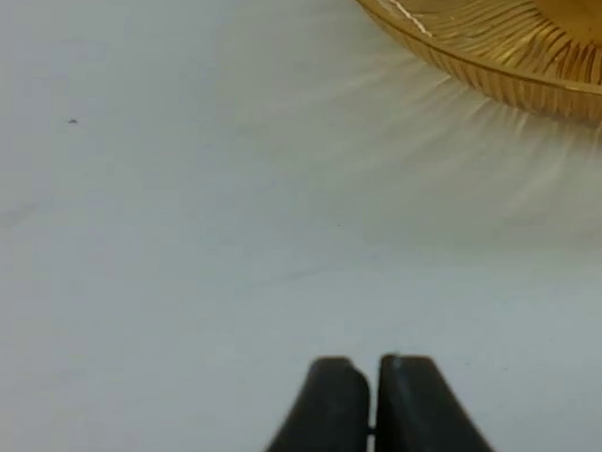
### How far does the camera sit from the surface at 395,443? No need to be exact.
Approximately 4 inches

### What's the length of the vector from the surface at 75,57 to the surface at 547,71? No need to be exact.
Approximately 7 inches

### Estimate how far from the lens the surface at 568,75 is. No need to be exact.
Approximately 14 inches

